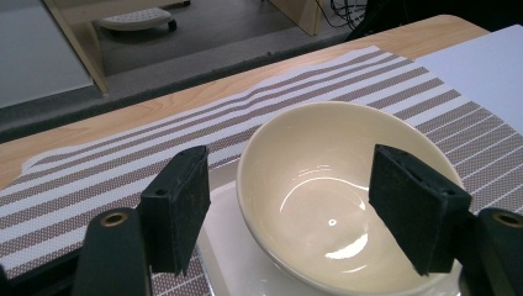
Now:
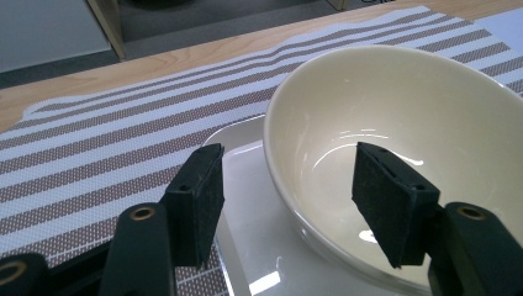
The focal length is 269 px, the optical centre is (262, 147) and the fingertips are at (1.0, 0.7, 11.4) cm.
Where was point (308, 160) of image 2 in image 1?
[276, 200]
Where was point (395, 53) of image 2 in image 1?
[347, 106]
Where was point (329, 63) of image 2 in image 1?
[297, 113]
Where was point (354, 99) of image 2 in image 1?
[311, 142]
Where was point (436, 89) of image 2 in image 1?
[374, 133]
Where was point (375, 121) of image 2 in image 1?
[329, 158]
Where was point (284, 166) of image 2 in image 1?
[255, 208]
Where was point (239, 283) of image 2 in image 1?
out of view
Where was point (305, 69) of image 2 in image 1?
[277, 119]
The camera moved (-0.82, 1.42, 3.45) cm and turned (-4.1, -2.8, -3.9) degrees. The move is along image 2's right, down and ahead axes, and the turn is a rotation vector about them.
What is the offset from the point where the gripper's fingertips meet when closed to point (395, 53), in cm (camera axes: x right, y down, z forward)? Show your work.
Match in image 1: (347, 106)
Lens distortion: small
Without the rotation = (347, 106) rotated by (4.1, 2.8, 3.9) degrees = (366, 92)
Shift in y = 92 - 53 = 39 px
Pixels from centre = 92 - 147 = -55 px
Depth = (focal length · move down - pixels from centre · move ahead) / shift = (269 · 1.42 - (-55) · 3.45) / 39 = (381.98 - (-189.75)) / 39 = 571.73 / 39 = 14.7 cm
Right of the camera = (x - centre x) · depth / focal length = (395 - 262) · 14.7 / 269 = 7.3 cm
Down from the camera = (y - centre y) · depth / focal length = (53 - 147) · 14.7 / 269 = -5.1 cm
From the fingertips = (right, down, depth) - fingertips = (7.3, -5.1, 14.7) - (1.0, 0.7, 11.4) = (6.3, -5.8, 3.3) cm
Between the fingers? no
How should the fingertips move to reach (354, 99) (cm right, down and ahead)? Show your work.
Match in image 1: (311, 142)
Lens distortion: small
Without the rotation = (311, 142) rotated by (4.1, 2.8, 3.9) degrees = (326, 126)
Shift in x = 326 - 354 = -28 px
Pixels from centre = 326 - 262 = 64 px
Depth = (focal length · move right - pixels from centre · move ahead) / shift = (269 · (-0.82) - 64 · 3.45) / (-28) = (-220.58 - 220.8) / (-28) = -441.38 / (-28) = 15.8 cm
Right of the camera = (x - centre x) · depth / focal length = (354 - 262) · 15.8 / 269 = 5.4 cm
Down from the camera = (y - centre y) · depth / focal length = (99 - 147) · 15.8 / 269 = -2.8 cm
From the fingertips = (right, down, depth) - fingertips = (5.4, -2.8, 15.8) - (1.0, 0.7, 11.4) = (4.4, -3.5, 4.4) cm
Between the fingers? no
